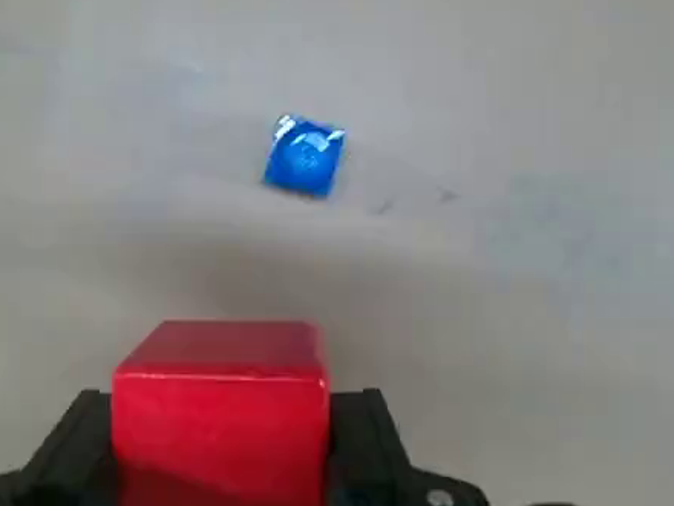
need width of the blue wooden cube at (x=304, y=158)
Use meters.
0.031 meters
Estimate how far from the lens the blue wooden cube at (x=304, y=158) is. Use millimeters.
268 millimeters
